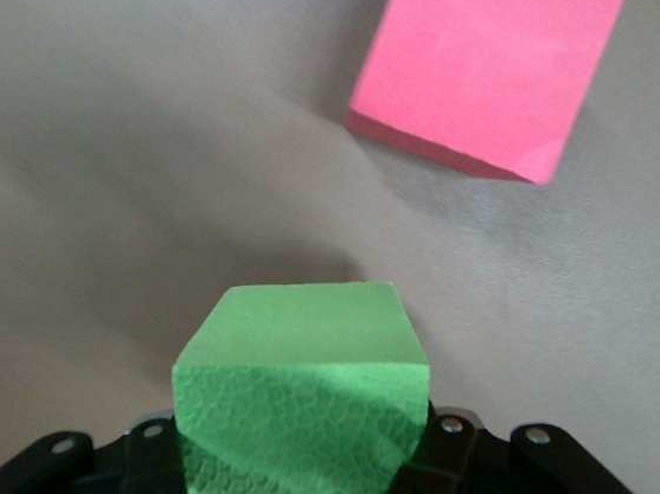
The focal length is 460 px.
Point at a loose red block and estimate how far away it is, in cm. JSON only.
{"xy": [488, 56], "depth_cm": 12.4}
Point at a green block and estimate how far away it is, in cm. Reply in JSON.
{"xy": [305, 387], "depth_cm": 11.0}
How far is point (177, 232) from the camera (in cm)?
18.7
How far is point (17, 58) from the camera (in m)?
0.181
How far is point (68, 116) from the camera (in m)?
0.183
